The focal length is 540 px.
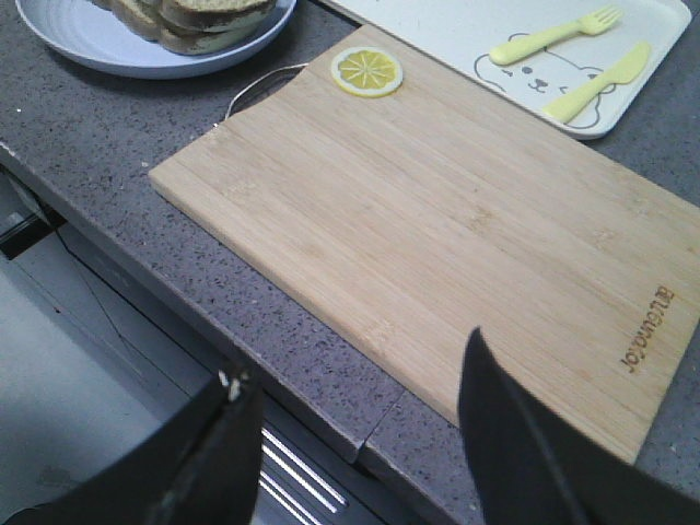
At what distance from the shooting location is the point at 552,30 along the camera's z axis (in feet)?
1.624

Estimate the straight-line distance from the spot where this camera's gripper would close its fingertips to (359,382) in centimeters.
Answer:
19.5

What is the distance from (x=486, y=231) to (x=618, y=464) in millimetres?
290

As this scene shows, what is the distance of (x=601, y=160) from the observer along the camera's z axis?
401 millimetres

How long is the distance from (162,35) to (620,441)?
42.4 cm

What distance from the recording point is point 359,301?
318 millimetres

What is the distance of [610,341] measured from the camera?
317 millimetres

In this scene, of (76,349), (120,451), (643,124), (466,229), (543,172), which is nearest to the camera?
(466,229)

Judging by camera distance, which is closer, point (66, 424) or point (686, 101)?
point (686, 101)

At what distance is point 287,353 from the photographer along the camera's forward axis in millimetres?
311

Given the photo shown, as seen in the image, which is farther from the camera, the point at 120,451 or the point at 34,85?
the point at 120,451

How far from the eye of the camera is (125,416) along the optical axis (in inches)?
43.64

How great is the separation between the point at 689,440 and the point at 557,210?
0.157 metres

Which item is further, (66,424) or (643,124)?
(66,424)

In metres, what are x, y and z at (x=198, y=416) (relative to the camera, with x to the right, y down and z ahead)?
(-0.024, 0.027, 0.088)

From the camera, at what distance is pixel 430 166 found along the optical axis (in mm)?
382

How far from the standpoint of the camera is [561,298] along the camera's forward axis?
1.085ft

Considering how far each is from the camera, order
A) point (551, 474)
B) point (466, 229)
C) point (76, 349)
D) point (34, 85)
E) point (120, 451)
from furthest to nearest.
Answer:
point (76, 349), point (120, 451), point (34, 85), point (466, 229), point (551, 474)

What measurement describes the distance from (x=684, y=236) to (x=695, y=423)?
12.5 cm

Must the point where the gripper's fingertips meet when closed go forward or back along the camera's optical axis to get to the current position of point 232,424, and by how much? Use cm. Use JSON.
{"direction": "back", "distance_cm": 2.3}

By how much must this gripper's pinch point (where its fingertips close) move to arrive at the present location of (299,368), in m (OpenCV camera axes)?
(-0.030, 0.036, 0.191)

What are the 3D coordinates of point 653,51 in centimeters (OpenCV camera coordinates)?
(28.4, -18.3, 50.2)

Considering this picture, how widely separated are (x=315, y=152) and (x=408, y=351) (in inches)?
6.21

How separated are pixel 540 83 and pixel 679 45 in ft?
0.581

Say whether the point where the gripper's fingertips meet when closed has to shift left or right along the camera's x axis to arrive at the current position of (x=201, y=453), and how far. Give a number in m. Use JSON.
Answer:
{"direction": "left", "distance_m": 0.024}

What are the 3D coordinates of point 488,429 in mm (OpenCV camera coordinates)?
(25, 31, 95)

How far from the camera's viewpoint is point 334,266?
329 millimetres
